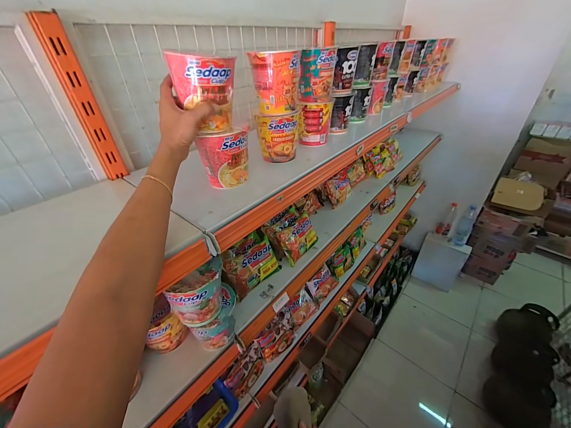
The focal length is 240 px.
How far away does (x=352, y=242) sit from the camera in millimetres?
1202

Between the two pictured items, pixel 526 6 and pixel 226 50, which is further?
pixel 526 6

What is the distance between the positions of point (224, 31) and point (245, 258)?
0.626 meters

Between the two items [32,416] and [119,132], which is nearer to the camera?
[32,416]

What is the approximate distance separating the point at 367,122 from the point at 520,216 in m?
1.788

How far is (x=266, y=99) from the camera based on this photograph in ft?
1.607

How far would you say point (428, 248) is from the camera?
2.191 metres

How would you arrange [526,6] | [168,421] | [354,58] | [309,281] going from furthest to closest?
[526,6] → [309,281] → [354,58] → [168,421]

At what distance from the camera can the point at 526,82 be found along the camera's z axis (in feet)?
4.776

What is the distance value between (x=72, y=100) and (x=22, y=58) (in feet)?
0.280

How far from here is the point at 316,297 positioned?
39.51 inches

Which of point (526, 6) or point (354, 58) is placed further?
point (526, 6)

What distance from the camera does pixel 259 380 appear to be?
79.2cm

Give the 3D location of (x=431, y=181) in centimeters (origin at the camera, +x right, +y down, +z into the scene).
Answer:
(126.9, -28.3, 209.7)

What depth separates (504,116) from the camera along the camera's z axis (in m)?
1.616

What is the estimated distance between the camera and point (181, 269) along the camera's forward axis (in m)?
0.342

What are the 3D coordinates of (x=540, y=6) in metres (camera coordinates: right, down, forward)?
(1.425, -1.156, 1.348)

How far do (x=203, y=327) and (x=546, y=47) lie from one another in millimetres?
2162

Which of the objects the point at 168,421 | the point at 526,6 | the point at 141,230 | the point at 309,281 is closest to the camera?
the point at 141,230

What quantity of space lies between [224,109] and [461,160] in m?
2.130

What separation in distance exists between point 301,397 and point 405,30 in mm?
2010

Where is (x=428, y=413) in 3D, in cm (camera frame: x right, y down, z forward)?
(99.7, 138.8, 168.4)

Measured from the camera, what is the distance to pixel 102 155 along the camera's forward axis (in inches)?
20.68
